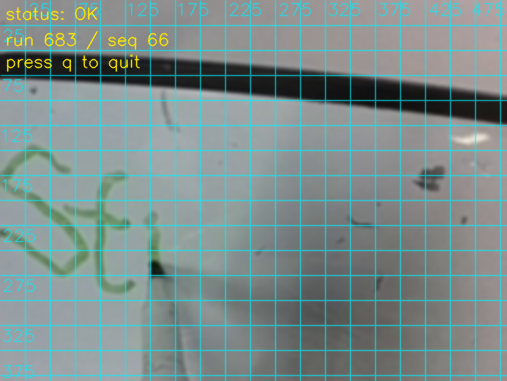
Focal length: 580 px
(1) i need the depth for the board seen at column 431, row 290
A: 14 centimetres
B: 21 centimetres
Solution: A
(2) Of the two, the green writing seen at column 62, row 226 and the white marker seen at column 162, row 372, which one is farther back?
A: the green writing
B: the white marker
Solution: A
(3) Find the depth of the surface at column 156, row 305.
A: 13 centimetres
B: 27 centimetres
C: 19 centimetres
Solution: A
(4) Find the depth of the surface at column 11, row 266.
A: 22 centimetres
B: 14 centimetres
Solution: B
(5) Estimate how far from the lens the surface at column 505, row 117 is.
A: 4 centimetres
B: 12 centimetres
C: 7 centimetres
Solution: B
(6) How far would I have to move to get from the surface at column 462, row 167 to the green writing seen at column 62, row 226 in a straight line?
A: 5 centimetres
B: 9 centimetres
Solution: B
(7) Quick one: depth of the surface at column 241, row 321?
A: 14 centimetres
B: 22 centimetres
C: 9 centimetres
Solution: A
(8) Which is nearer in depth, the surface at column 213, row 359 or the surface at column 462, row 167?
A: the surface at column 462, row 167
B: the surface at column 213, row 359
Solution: A
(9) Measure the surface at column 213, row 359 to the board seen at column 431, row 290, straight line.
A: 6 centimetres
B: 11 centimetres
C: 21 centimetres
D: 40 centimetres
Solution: A
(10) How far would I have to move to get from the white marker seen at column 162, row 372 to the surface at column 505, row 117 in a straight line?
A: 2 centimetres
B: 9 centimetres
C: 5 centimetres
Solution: B
